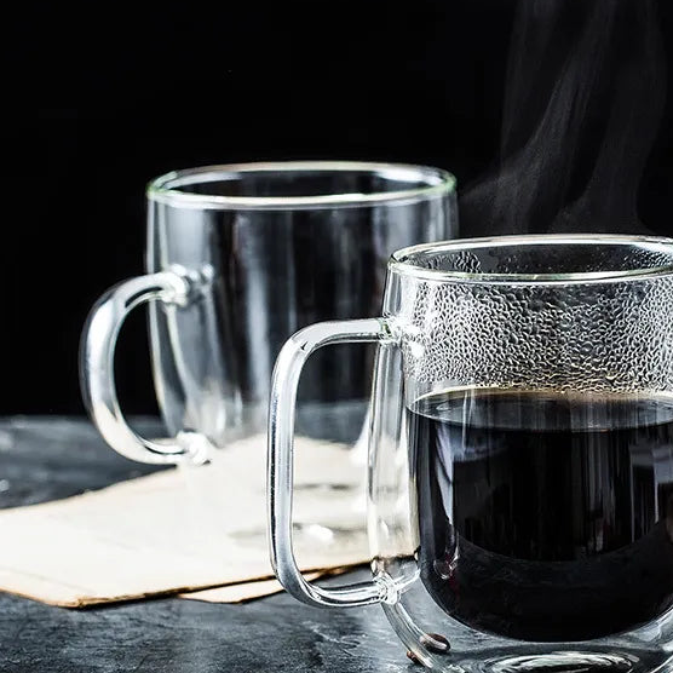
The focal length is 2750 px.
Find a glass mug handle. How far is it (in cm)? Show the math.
Pixel: (285, 461)
Endpoints: (306, 602), (309, 326)
Size in the image = √((309 − 306)² + (602 − 326)²) = 276 px
Real size ≈ 7.0 cm
Distance from the camera = focal length × real size / size in the image = 2750 × 7.0 / 276 = 69.7 cm
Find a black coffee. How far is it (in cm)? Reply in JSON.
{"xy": [557, 507], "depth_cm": 67.3}
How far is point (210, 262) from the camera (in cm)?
83.5
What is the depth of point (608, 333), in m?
0.68
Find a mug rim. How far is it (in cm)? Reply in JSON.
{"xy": [615, 275], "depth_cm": 67.5}
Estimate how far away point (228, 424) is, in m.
0.84
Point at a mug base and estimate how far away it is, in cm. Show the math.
Pixel: (558, 669)
Endpoints: (435, 667), (667, 669)
Size in the image = √((667 − 435)² + (669 − 667)²) = 232 px
Real size ≈ 5.9 cm
Distance from the camera = focal length × real size / size in the image = 2750 × 5.9 / 232 = 69.9 cm
